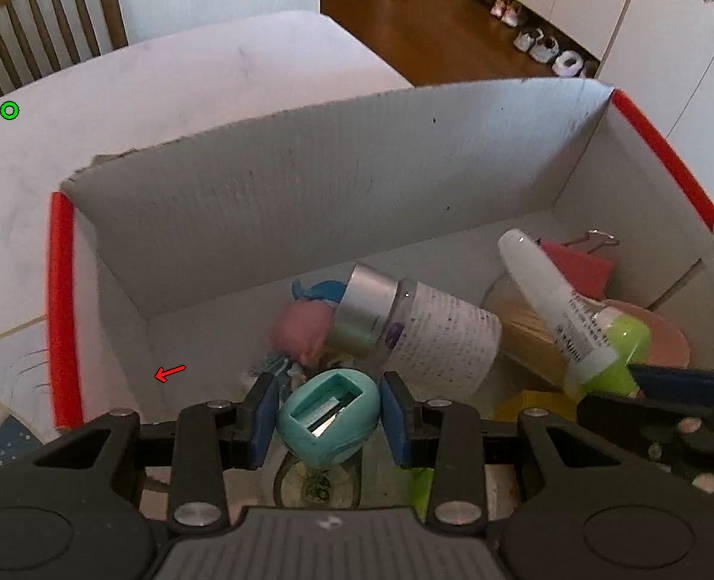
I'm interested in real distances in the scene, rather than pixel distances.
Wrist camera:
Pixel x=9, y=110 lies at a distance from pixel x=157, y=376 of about 34.6 cm.
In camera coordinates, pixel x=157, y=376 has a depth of 20.7 cm.
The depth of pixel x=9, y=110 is 31.3 cm.
